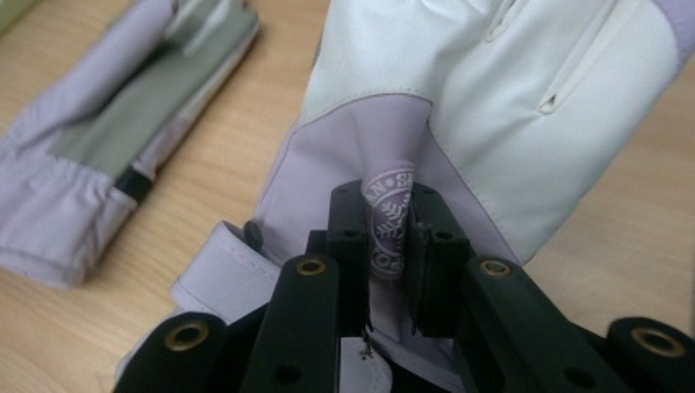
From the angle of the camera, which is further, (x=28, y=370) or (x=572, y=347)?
(x=28, y=370)

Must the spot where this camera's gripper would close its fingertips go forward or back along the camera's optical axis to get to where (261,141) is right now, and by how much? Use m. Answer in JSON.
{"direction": "forward", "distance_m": 0.119}

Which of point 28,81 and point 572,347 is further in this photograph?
point 28,81

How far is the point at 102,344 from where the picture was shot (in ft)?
0.616

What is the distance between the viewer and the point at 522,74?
0.106 metres

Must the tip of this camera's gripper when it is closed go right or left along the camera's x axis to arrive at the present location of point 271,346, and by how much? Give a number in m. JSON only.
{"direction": "left", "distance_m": 0.020}

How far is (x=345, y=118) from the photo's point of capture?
10.0cm

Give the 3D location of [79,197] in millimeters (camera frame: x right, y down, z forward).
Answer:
(-147, 1, 194)

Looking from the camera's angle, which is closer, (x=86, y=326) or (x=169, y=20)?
(x=86, y=326)

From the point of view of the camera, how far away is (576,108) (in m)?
0.102

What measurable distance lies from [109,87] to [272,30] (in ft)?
0.403

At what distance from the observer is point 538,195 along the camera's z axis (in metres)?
0.106

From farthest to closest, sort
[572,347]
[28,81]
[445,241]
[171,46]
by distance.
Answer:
[28,81] > [171,46] > [445,241] > [572,347]

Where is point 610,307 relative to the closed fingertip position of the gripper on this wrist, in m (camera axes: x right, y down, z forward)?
(0.114, 0.045, 0.052)

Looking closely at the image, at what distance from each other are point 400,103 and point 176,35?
0.225 metres

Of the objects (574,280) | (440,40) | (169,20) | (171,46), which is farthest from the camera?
(171,46)

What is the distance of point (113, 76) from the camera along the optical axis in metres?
0.218

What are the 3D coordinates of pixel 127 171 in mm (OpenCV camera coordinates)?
(-127, -14, 205)

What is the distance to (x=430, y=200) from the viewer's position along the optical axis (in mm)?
93

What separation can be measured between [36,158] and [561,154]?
0.267 meters

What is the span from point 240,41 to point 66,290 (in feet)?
0.624

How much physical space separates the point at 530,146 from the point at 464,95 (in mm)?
24

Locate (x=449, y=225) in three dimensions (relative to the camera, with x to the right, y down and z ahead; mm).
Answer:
(23, 7, 80)

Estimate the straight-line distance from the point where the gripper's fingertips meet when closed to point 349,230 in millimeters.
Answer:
34

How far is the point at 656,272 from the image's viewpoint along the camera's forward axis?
0.553 feet

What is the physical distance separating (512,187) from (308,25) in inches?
8.86

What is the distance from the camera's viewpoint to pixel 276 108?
0.241 metres
